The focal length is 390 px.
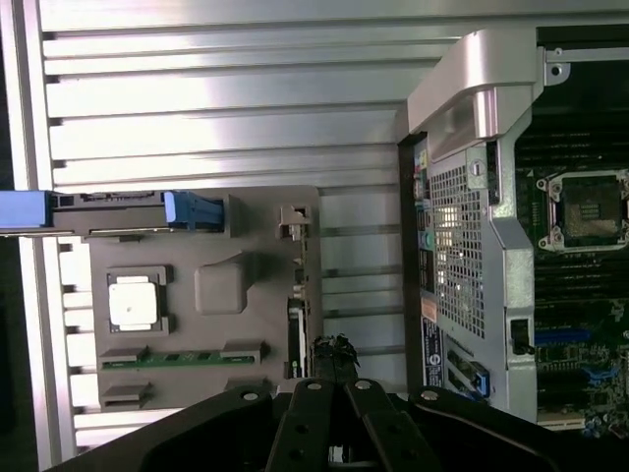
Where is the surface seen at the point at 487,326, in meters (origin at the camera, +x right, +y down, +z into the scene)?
(0.106, 0.052, 0.234)

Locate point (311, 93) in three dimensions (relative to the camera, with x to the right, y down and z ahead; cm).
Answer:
(-0.2, -14.1, 37.0)

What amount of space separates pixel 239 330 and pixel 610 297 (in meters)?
0.356

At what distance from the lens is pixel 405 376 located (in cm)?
38.1

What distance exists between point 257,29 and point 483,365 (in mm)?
346

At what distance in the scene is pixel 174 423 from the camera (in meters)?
0.087

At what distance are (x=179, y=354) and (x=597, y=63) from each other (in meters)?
0.380

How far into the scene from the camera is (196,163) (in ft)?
1.217

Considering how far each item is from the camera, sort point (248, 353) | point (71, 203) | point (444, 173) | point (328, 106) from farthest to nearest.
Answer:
1. point (328, 106)
2. point (248, 353)
3. point (444, 173)
4. point (71, 203)

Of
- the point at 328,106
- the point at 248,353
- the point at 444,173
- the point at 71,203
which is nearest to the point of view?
the point at 71,203

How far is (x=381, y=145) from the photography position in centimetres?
37.3

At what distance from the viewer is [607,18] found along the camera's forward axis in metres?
0.371

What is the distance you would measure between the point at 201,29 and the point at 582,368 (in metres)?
0.489

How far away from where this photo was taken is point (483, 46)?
8.17 inches

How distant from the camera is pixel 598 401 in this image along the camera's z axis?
1.214 feet

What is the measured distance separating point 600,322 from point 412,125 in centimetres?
26.6

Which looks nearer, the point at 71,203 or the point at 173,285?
the point at 71,203

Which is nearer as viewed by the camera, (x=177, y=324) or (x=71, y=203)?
(x=71, y=203)

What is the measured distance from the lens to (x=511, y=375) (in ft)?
0.699

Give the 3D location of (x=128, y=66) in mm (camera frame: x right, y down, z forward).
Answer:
(-177, -167, 367)

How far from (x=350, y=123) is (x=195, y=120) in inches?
5.86

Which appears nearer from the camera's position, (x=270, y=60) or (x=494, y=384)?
(x=494, y=384)

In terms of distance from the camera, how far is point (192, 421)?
0.288 feet
